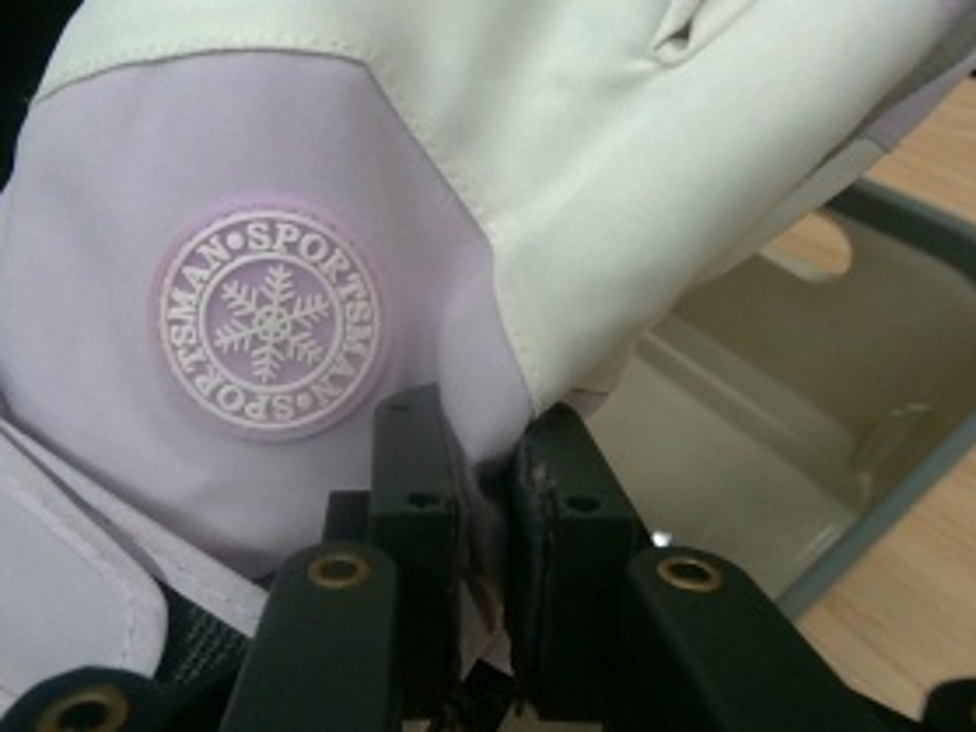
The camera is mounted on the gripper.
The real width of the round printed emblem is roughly 2.5 cm.
